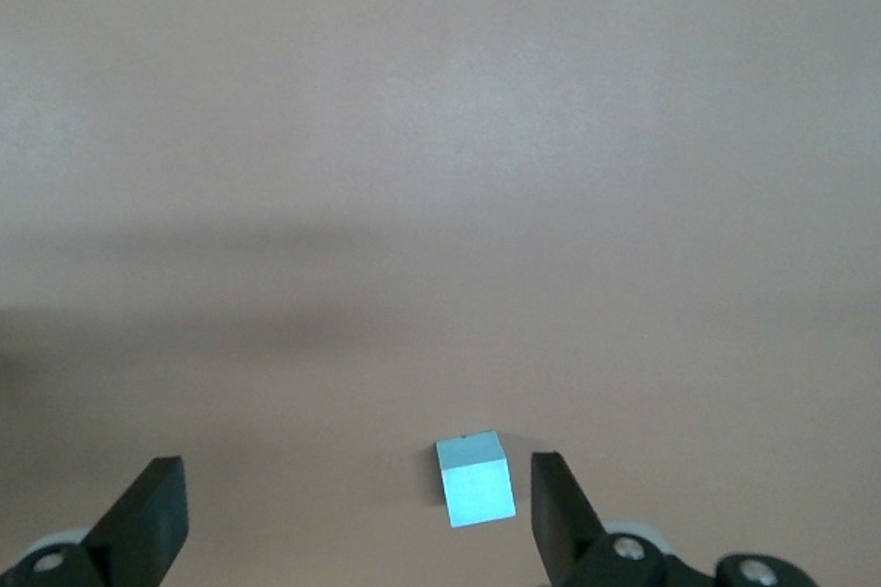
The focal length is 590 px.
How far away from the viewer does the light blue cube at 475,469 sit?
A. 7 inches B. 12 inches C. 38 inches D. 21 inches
D.
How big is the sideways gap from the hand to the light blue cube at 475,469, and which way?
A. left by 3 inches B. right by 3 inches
B.
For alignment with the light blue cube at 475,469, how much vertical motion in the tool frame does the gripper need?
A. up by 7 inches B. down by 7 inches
B.
